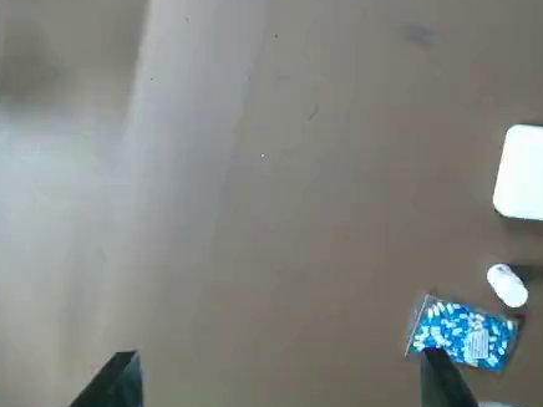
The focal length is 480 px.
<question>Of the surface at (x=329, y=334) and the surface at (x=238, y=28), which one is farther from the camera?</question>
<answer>the surface at (x=329, y=334)</answer>
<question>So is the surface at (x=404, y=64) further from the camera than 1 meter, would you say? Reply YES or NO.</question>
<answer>NO</answer>
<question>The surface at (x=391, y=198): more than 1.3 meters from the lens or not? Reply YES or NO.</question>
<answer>NO</answer>
